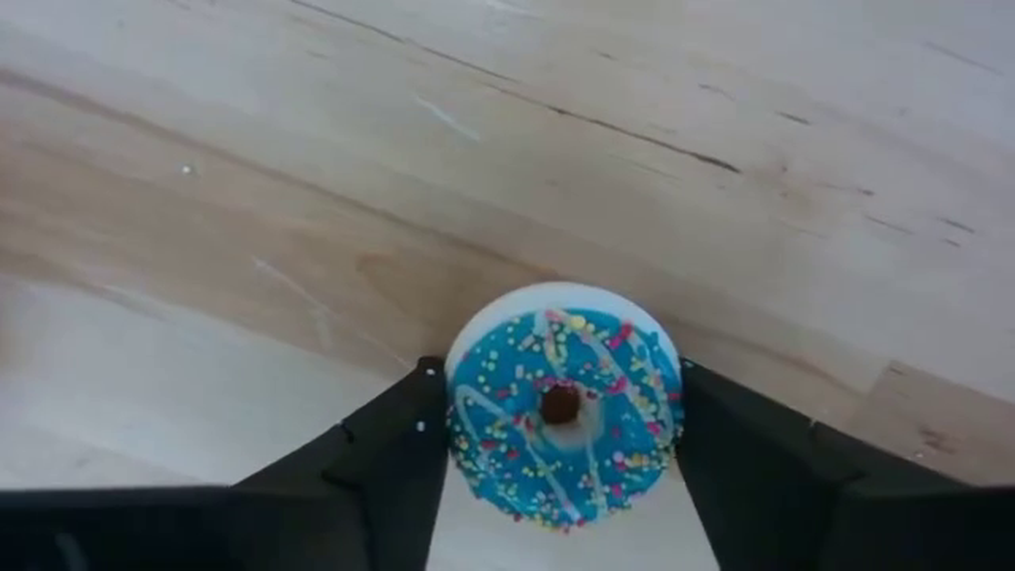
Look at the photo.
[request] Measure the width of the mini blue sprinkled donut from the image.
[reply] Something like 4.2 cm.
